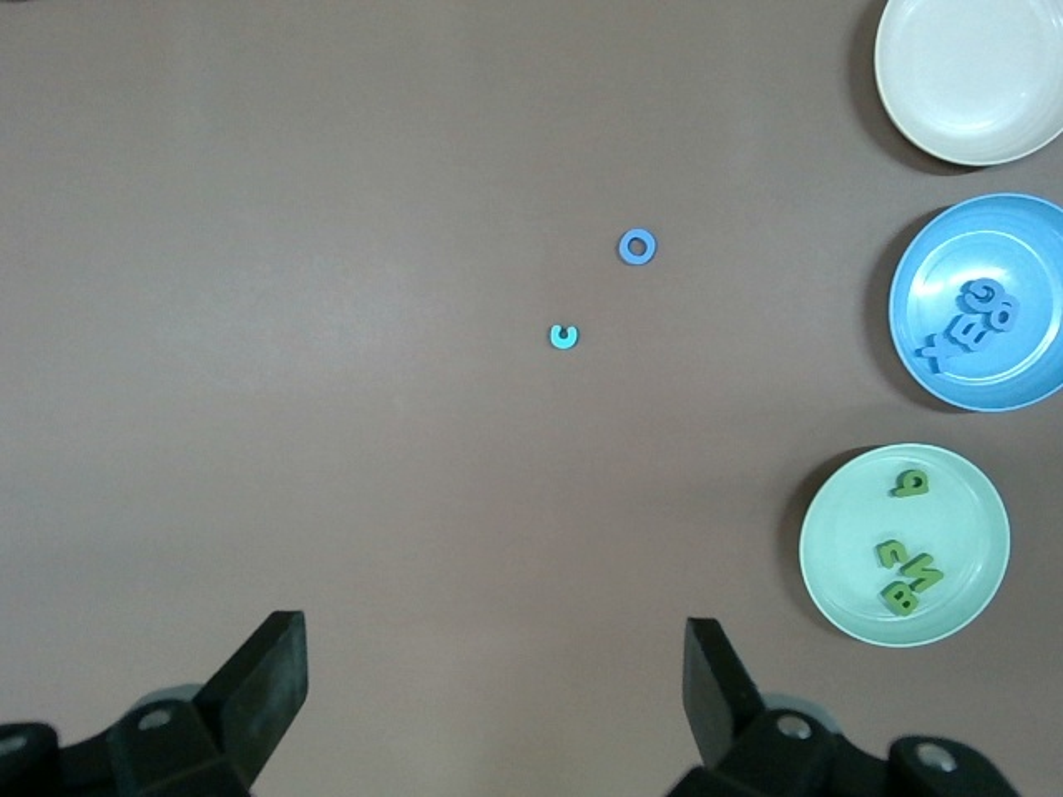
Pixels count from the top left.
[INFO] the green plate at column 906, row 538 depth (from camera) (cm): 62.3
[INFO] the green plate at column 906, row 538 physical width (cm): 19.4
